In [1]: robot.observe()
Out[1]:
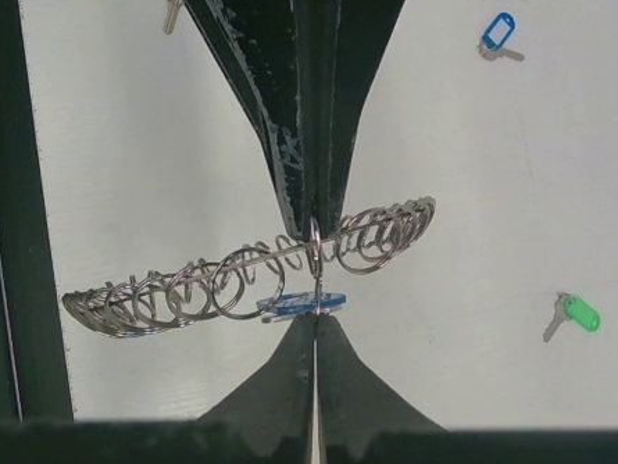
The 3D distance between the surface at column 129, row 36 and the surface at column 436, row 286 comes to 13.3 inches.
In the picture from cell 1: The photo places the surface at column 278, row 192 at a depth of 5.4 inches.
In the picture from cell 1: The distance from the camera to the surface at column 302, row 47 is 4.3 inches.
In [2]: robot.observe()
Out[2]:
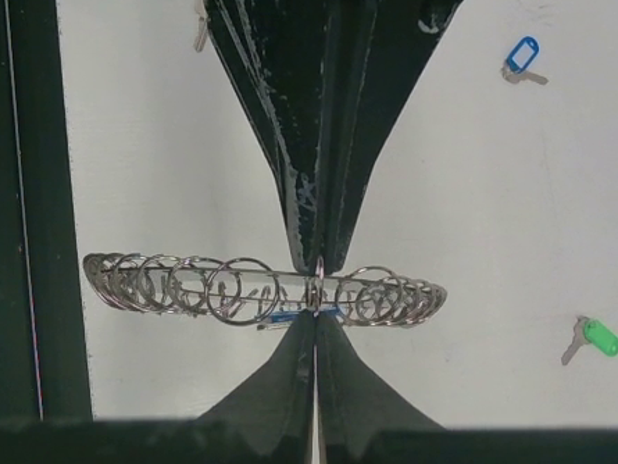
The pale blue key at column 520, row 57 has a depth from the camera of 21.8 inches.
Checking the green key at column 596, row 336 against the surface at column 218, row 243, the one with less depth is the surface at column 218, row 243.
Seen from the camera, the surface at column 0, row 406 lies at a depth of 15.1 inches.
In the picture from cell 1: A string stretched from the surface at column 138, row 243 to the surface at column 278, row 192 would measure 12.4 inches.
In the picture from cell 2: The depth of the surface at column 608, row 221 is 21.9 inches.
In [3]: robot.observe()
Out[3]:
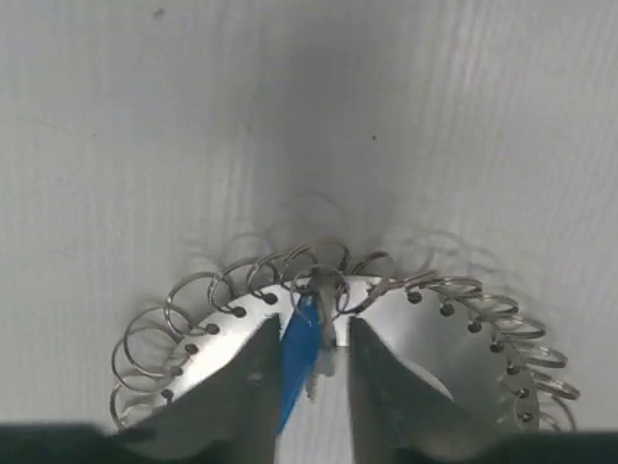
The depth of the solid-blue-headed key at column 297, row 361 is 6.2 inches.
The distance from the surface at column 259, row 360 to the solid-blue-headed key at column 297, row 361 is 2.0 inches.
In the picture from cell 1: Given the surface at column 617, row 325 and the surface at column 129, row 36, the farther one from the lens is the surface at column 617, row 325.
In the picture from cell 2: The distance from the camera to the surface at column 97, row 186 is 16.9 inches.
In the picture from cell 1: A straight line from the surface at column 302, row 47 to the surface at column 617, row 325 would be 22.1 inches long.
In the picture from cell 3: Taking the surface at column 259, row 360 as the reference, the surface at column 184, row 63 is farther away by 1.5 inches.
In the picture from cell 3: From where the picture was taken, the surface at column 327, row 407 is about 7.6 inches away.
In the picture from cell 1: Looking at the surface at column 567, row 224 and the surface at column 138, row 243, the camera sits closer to the surface at column 138, row 243.
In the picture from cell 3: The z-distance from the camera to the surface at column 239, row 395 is 3.5 inches.
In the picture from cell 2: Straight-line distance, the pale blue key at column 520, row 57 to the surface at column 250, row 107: 18.8 inches.
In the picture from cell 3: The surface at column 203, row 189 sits 6.4 inches from the camera.
